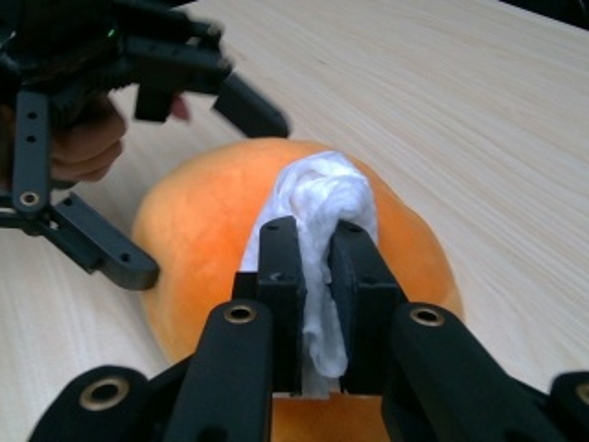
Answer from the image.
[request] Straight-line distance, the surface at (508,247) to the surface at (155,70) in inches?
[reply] ~8.8 inches
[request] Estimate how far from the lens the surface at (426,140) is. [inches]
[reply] ~12.5 inches
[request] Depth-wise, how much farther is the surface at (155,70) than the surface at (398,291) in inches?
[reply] ~4.1 inches
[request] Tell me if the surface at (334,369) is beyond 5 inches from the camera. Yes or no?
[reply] no
